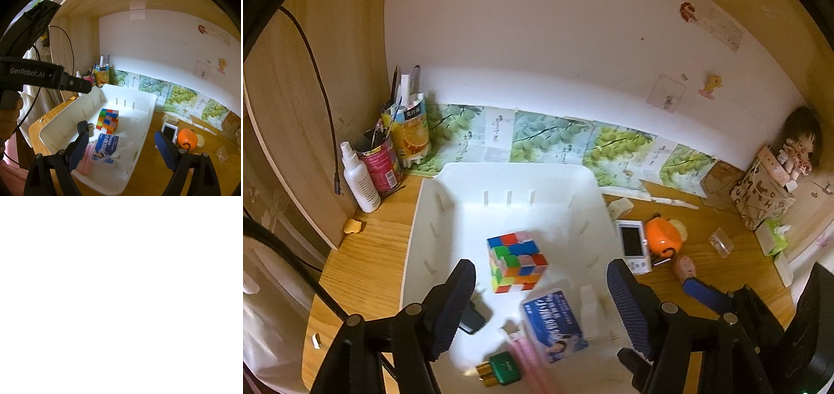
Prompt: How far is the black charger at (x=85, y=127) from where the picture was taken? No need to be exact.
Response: 27 cm

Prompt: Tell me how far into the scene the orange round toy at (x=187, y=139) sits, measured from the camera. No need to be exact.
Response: 20 cm

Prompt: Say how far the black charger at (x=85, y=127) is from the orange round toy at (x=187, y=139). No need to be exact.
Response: 31 cm

